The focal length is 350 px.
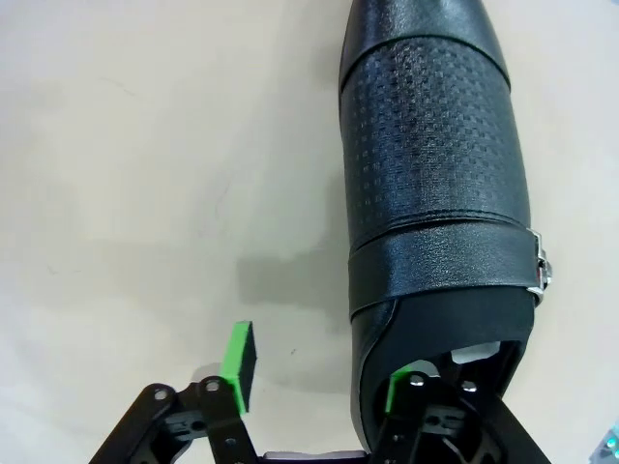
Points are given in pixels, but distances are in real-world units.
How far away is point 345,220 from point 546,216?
0.418ft

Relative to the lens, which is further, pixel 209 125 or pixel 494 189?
pixel 209 125

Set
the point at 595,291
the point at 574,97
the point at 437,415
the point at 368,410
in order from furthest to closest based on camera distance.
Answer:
the point at 595,291, the point at 574,97, the point at 368,410, the point at 437,415

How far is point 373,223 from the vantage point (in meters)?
0.118

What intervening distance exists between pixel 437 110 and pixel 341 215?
85 millimetres

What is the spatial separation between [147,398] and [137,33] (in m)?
0.180

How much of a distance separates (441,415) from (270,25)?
18.3 cm

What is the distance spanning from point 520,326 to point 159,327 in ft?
0.667

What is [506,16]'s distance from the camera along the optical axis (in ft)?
0.480

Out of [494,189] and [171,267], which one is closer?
[494,189]

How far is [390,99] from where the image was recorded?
0.117m

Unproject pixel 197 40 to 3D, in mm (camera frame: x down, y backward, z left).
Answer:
(-104, -157, 58)

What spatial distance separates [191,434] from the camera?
92 mm

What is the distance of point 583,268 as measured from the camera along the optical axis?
7.55 inches

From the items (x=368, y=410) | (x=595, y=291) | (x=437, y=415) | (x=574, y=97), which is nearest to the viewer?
(x=437, y=415)

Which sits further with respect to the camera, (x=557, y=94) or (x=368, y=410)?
(x=557, y=94)

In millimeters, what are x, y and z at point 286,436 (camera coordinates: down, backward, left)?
(151, -239, 17)

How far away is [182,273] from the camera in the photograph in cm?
19.7

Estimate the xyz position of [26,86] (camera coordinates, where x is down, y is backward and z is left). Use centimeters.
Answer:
(-10.1, -16.0, 18.7)

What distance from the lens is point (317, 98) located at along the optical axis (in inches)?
6.55

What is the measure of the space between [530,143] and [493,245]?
0.366 ft

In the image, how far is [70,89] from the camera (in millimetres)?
163

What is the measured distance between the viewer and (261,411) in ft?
0.756
